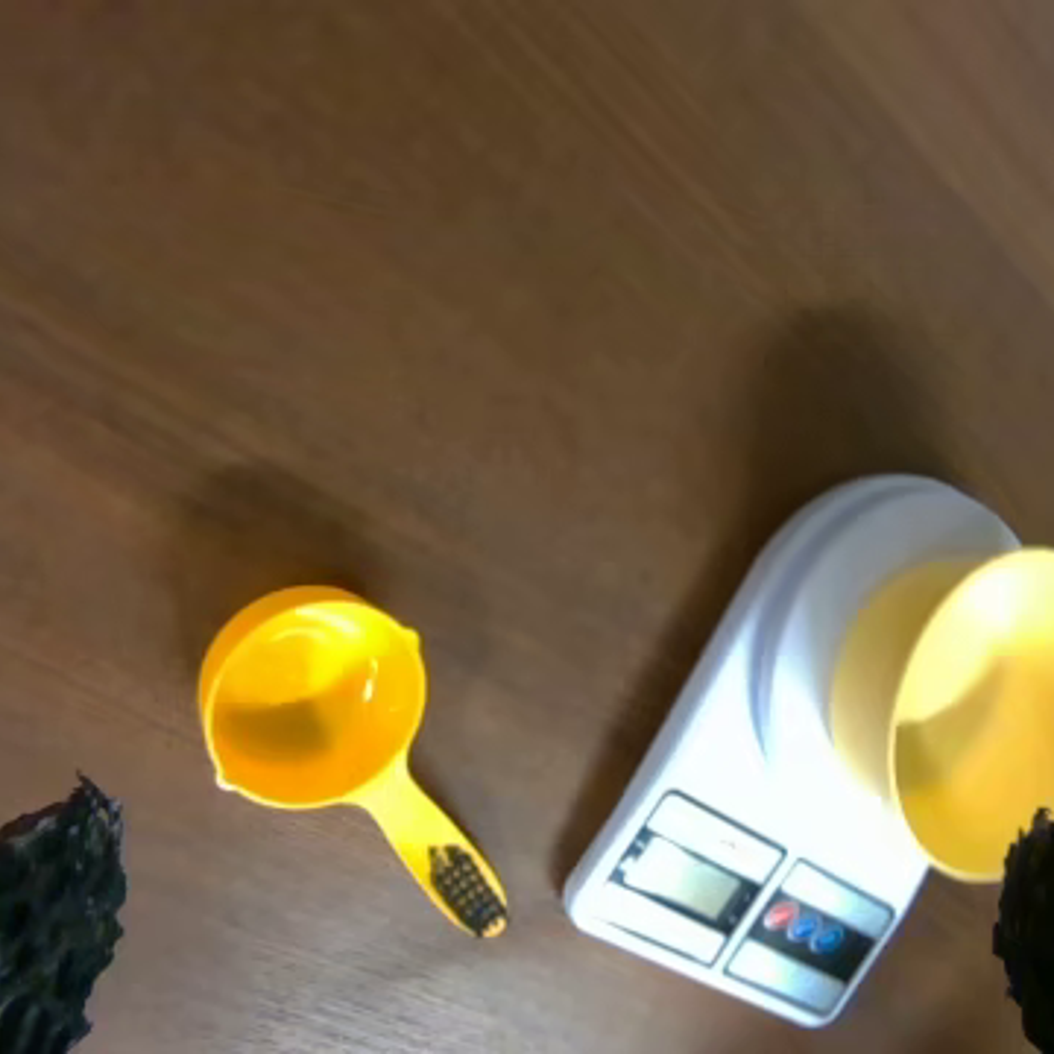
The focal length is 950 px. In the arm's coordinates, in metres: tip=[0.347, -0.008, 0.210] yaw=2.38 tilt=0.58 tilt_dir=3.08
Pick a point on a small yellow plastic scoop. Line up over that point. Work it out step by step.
Small yellow plastic scoop: at (314, 674)
Going straight down, the gripper lands at: (248, 574)
Gap right in the image: about 0.018 m
Gap up in the image: about -0.034 m
Image right, in the arm's axes = (cos(yaw), sin(yaw)) = (cos(2.38), sin(2.38)) = (-0.724, 0.690)
Image up, in the arm's axes = (-sin(yaw), cos(yaw)) = (-0.690, -0.724)
Move = gap right * image right + gap up * image up = 0.018 * (-0.724, 0.690) + (-0.034) * (-0.690, -0.724) = (0.010, 0.037) m
New position = tip + move = (0.347, -0.008) + (0.010, 0.037) = (0.357, 0.029) m
Distance to move = sqrt(0.010^2 + 0.037^2) = 0.038 m
Lined up before the move (within 0.02 m)? 0.038 >= 0.02, so no
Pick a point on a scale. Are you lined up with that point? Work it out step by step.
Scale: at (748, 873)
Going straight down, the gripper lands at: (248, 574)
Gap right in the image: about 0.180 m
Gap up in the image: about -0.127 m
Image right, in the arm's axes = (cos(yaw), sin(yaw)) = (cos(2.38), sin(2.38)) = (-0.724, 0.690)
Image up, in the arm's axes = (-sin(yaw), cos(yaw)) = (-0.690, -0.724)
Move = gap right * image right + gap up * image up = 0.180 * (-0.724, 0.690) + (-0.127) * (-0.690, -0.724) = (-0.043, 0.216) m
New position = tip + move = (0.347, -0.008) + (-0.043, 0.216) = (0.304, 0.208) m
Distance to move = sqrt((-0.043)^2 + 0.216^2) = 0.220 m
Lined up (within 0.02 m)? 0.220 >= 0.02, so no
